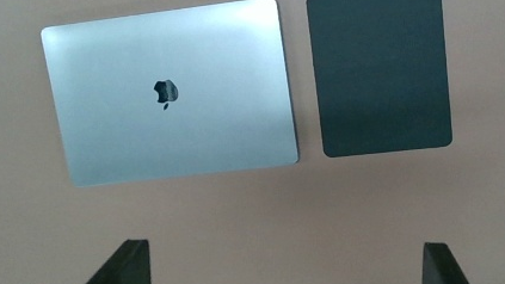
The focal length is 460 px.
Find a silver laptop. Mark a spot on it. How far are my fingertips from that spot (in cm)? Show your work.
Where the fingertips would meet: at (287, 252), depth ≈ 16.4 cm
Silver laptop: at (167, 93), depth ≈ 58.2 cm
Forward = object depth − fingertip depth = 58.2 − 16.4 = 41.8 cm
Right of the fingertips ≈ -17.7 cm
Down from the fingertips ≈ -4.2 cm
Distance = √(forward² + right² + down²) = √(41.8² + (-17.7)² + (-4.2)²) = 45.6 cm
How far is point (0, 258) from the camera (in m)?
0.643
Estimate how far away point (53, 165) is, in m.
0.617
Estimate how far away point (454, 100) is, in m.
0.574
